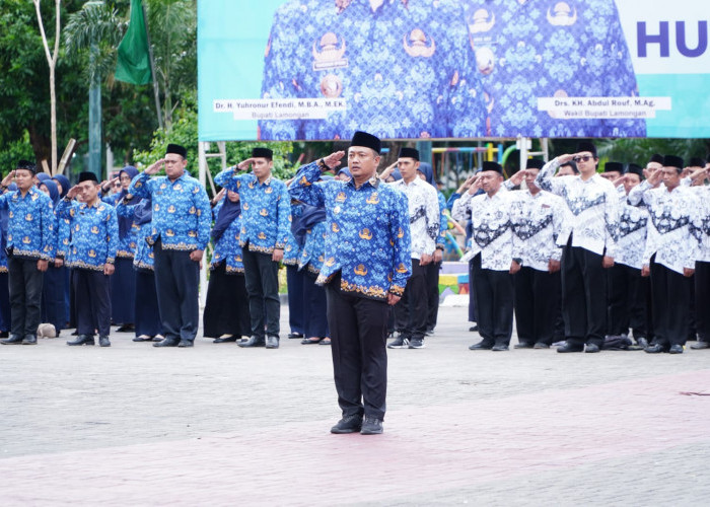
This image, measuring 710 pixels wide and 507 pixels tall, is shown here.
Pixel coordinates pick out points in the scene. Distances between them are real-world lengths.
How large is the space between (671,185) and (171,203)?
5439mm

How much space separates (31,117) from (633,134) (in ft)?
59.1

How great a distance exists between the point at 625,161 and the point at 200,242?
23.5 meters

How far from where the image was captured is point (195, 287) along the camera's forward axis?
15.8 metres

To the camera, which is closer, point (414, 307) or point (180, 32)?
point (414, 307)

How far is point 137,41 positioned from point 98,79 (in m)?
1.65

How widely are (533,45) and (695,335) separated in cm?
629

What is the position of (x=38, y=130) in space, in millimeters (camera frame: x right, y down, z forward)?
(-8005, -3112, 35219)

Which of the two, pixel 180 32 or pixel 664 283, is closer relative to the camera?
pixel 664 283

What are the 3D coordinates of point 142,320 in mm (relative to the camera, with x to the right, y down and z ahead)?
(-2552, 810, 16750)

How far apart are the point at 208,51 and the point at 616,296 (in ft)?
28.2

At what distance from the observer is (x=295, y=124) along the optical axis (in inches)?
835

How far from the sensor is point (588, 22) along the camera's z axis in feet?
68.7

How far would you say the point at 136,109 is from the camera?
34469 millimetres

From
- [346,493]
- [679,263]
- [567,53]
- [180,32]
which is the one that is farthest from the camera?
[180,32]

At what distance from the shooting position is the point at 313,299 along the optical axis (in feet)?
53.3

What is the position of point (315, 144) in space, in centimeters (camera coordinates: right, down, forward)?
(-107, -298, 3812)

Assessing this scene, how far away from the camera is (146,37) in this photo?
2672cm

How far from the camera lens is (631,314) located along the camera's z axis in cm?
1587

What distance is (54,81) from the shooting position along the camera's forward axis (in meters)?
31.9

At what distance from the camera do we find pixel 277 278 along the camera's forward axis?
51.9 ft

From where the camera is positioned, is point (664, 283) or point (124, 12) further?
point (124, 12)

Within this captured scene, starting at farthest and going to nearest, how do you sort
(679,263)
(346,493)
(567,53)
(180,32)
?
(180,32)
(567,53)
(679,263)
(346,493)
